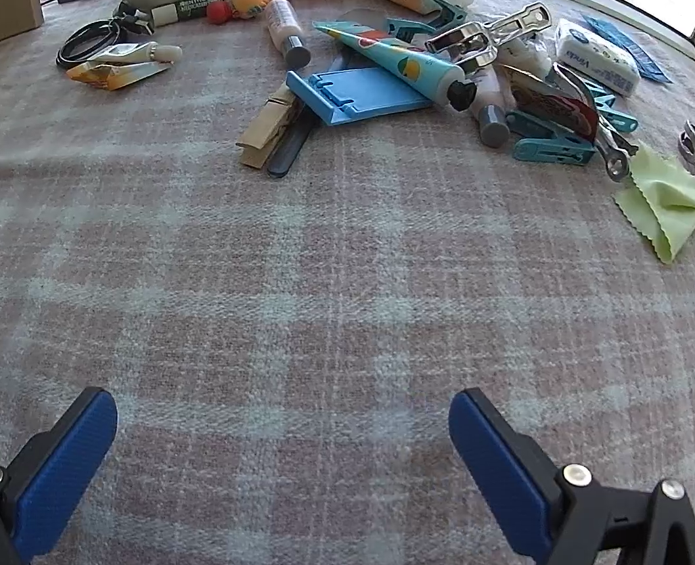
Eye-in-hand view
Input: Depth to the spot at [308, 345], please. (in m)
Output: around 0.129 metres
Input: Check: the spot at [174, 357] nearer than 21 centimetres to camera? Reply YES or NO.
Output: YES
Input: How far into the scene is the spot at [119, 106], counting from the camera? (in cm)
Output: around 18.2 centimetres
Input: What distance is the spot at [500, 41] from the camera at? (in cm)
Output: around 19.9 centimetres
